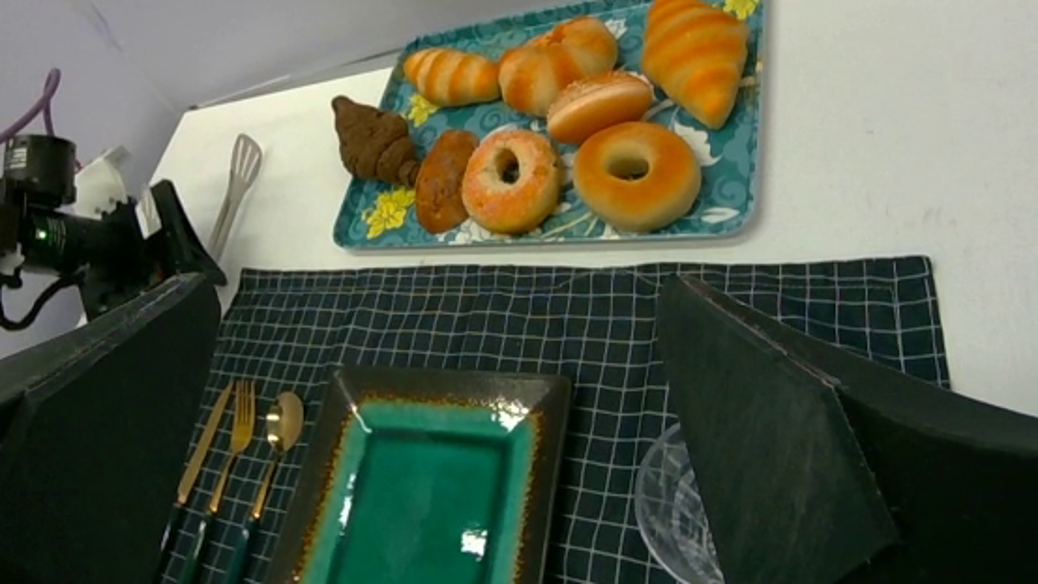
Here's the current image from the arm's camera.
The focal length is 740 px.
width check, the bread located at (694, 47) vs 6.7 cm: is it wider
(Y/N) Y.
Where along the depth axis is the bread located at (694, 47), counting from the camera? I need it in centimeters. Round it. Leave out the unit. 56
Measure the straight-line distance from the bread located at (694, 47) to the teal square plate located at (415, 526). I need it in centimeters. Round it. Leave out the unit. 40
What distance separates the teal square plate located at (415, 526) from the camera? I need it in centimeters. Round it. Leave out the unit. 50
